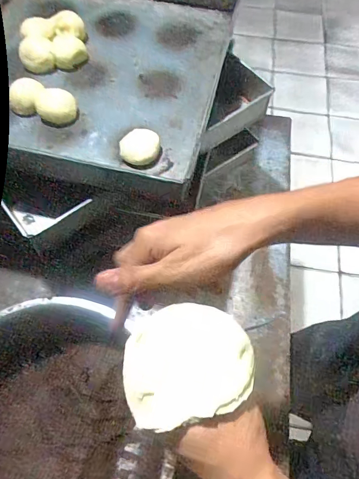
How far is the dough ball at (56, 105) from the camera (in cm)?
59.1
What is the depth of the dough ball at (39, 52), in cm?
64.6
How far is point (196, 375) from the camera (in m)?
0.247
